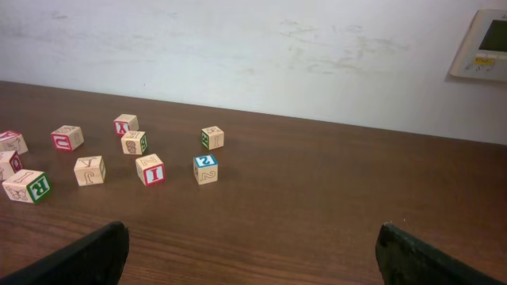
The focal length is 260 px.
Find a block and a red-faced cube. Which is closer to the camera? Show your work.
Block: pixel (27, 186), depth ≈ 31.1 cm
Red-faced cube: pixel (67, 138), depth ≈ 42.0 cm
Comparison: 31.1 < 42.0
Closer: block
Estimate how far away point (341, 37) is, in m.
0.54
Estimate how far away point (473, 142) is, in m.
0.60
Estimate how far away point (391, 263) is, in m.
0.09
